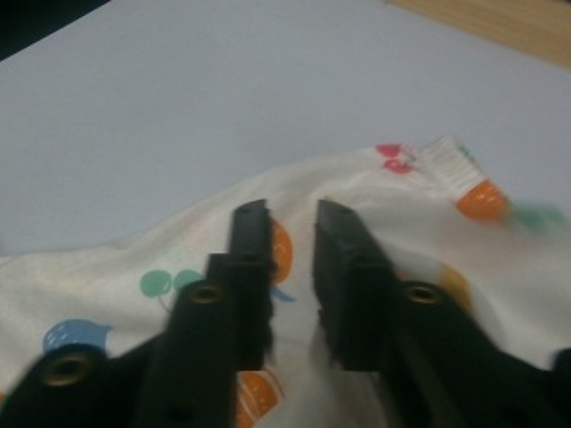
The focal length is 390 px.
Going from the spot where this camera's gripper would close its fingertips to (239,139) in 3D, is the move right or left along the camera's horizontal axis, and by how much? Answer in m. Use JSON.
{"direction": "left", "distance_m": 0.026}

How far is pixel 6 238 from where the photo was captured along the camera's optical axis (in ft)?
0.653

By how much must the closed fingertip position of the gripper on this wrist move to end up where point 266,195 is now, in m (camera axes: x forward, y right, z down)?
(0.080, -0.009, -0.016)

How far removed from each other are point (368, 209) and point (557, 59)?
0.191 metres

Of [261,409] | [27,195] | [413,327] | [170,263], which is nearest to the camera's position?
[413,327]

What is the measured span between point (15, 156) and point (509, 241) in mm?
281

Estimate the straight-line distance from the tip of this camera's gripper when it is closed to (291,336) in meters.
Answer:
0.065

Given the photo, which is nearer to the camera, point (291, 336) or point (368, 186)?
point (291, 336)

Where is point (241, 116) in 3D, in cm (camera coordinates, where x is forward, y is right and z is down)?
(23.6, -2.7, -5.9)

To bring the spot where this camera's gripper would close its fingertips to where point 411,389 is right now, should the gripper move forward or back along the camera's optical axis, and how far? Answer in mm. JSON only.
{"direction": "back", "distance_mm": 54}

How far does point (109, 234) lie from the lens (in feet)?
0.640

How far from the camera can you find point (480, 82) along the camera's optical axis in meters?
0.234

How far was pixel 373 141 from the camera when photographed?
0.215m

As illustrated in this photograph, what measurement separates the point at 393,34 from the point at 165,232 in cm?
20.0

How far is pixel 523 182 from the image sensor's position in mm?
194

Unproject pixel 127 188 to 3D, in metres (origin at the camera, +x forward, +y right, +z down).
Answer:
(0.212, -0.089, -0.015)

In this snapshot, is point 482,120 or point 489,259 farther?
point 482,120

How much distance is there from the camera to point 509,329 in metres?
0.157

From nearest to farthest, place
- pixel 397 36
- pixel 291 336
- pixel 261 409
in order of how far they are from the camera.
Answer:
pixel 261 409
pixel 291 336
pixel 397 36

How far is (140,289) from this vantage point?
6.91 inches

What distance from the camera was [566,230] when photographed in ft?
0.585

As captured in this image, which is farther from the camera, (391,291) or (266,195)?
(266,195)

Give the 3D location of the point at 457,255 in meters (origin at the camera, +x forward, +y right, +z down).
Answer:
(0.173, 0.074, 0.018)

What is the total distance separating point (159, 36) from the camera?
291 mm

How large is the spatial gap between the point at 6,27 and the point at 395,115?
0.345m

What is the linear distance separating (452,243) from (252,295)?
0.128 meters

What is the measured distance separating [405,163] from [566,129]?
0.088 metres
